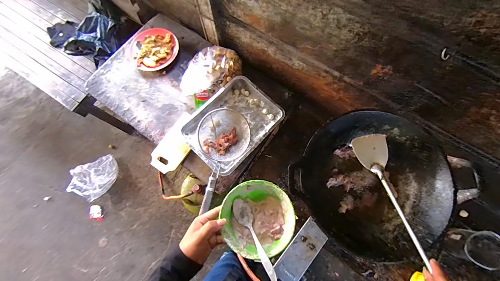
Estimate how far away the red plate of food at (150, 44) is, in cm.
93.2
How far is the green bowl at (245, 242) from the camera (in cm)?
44.5
